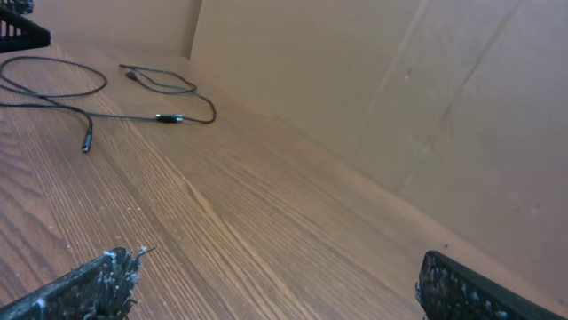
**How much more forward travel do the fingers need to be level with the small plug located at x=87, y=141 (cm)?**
30.9

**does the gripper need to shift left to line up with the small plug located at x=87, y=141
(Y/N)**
Y

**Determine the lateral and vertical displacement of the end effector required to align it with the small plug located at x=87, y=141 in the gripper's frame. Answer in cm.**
28.1 to the left, 7.7 down

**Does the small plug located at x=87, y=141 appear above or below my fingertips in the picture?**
above

